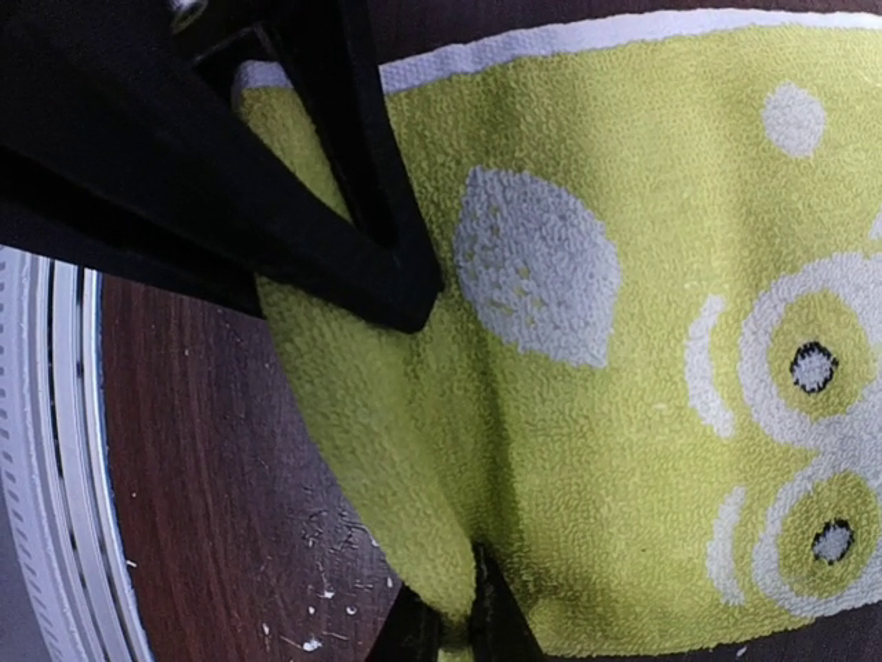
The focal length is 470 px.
Please report the left/right offset of the towel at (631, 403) from the gripper. (in centimetres)
Answer: For the towel: 3.2 cm right.
I'd like to know the vertical offset, gripper frame, from my fingers' line to the towel. (in centimetres)
Answer: Shift 4.3 cm up to line up.
